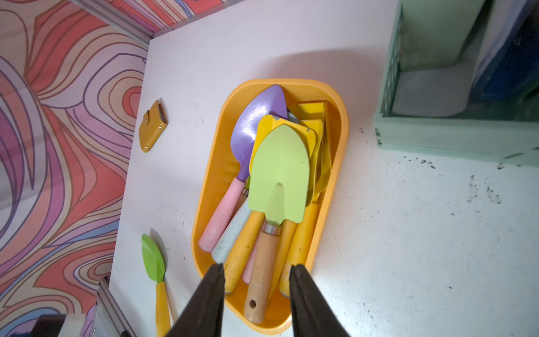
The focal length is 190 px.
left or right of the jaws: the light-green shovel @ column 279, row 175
right
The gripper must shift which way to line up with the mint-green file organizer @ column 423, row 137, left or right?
right
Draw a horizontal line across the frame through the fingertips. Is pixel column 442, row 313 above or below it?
below
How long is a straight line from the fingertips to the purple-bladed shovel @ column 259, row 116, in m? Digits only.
0.172
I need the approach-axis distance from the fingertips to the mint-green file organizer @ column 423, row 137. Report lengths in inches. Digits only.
2.8
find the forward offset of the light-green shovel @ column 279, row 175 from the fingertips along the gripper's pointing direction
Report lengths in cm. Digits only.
12.3
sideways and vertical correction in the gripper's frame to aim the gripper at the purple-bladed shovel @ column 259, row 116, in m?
left 0.003 / up 0.038
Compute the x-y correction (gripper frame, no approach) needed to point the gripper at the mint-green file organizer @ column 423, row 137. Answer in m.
right 0.118 / up 0.045
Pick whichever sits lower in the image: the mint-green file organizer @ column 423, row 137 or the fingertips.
the fingertips
